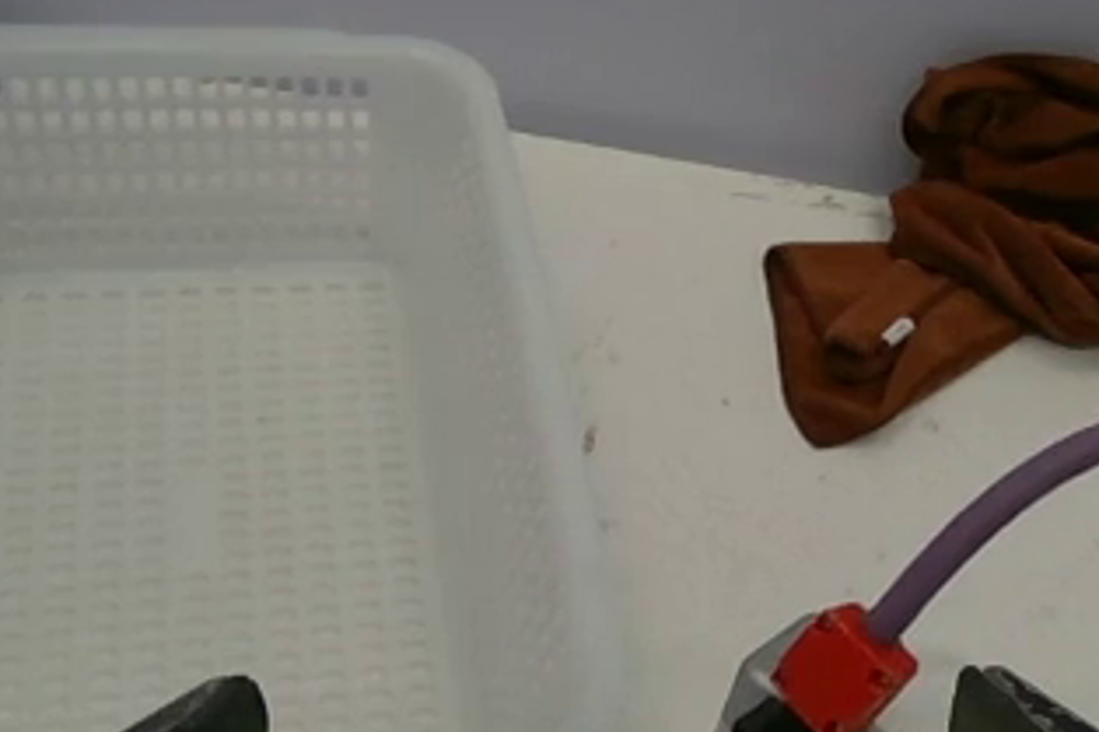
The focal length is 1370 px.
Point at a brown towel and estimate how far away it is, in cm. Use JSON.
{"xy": [1051, 218], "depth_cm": 68.4}
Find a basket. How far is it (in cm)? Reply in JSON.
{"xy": [141, 366], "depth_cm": 57.1}
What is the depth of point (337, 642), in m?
0.510
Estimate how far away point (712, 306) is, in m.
0.661
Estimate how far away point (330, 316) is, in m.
0.606
